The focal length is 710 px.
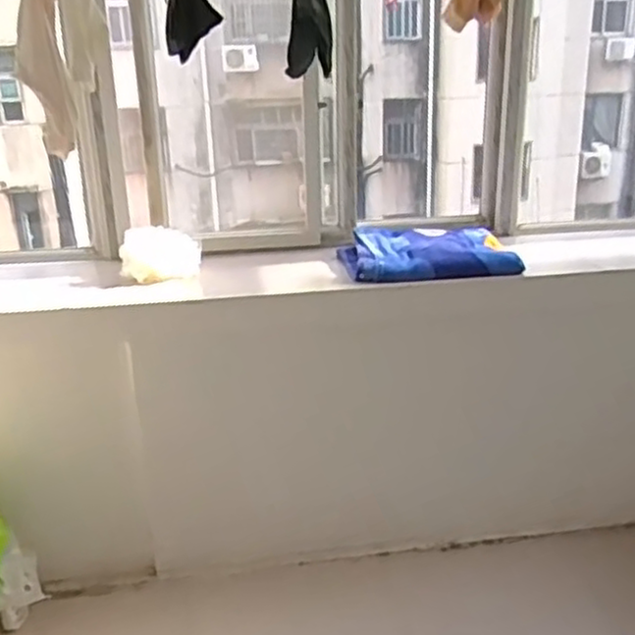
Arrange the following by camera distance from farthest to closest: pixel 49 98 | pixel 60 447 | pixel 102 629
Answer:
pixel 60 447
pixel 102 629
pixel 49 98

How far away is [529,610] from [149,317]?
1.530 meters

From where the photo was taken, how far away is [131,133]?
2.212 meters

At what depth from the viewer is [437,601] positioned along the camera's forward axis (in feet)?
7.413

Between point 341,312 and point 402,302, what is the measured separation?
0.196 m

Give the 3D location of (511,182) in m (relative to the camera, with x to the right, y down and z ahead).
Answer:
(0.660, -0.460, 2.397)

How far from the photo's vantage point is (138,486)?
220.4cm

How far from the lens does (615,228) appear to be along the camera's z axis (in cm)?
261.5

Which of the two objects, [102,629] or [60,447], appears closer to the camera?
[102,629]

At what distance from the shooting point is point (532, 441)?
230.9 cm

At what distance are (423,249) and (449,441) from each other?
661 mm

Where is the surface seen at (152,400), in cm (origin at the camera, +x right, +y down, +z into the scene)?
(-49.7, 25.2, 213.3)

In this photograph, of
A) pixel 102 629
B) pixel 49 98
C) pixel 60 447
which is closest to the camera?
pixel 49 98

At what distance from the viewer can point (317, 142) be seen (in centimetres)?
235.6

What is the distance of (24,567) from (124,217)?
1.072 metres

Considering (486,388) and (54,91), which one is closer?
(54,91)

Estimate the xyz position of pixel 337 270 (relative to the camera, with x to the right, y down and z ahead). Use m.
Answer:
(0.062, -0.147, 2.216)

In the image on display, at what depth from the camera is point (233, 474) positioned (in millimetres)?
2217

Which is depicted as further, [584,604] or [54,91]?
[584,604]

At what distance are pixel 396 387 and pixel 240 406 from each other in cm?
50.7

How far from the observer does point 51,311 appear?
79.27 inches

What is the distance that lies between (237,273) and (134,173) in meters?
0.462

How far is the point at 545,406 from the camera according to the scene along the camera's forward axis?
2.274m
